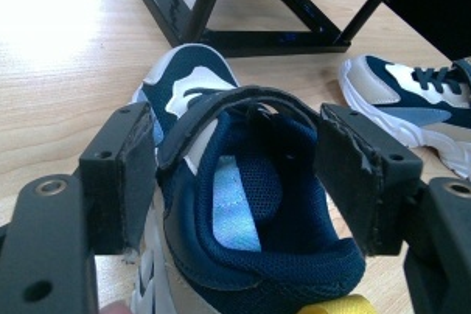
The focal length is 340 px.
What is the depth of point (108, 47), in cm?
28.3
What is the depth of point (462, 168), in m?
0.36
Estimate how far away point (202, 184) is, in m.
0.12
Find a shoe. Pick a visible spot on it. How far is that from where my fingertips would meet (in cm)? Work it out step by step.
Where the fingertips would meet: pixel (244, 139), depth ≈ 11.2 cm
Shoe: pixel (446, 109), depth ≈ 33.2 cm
Forward = object depth - fingertip depth = 33.2 - 11.2 = 22.0 cm
Right of the fingertips ≈ 22.1 cm
Down from the fingertips ≈ -2.6 cm
Straight-line distance = √(forward² + right² + down²) = √(22.0² + 22.1² + (-2.6)²) = 31.3 cm
